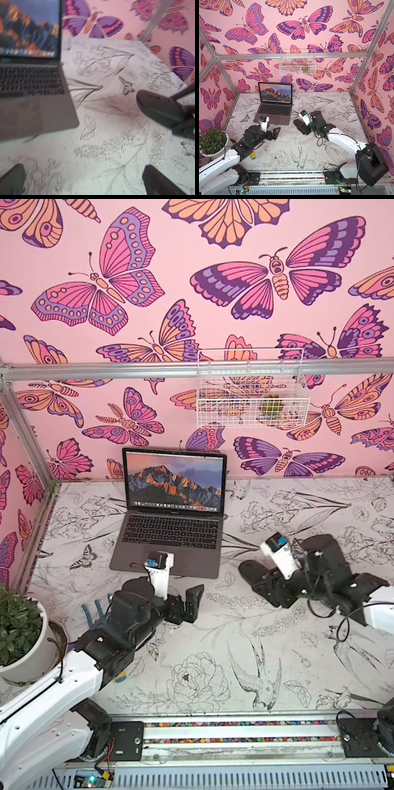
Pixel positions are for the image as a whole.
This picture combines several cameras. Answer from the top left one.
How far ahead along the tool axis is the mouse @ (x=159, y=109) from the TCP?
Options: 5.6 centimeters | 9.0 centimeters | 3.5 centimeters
9.0 centimeters
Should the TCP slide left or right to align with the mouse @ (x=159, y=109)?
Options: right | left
right
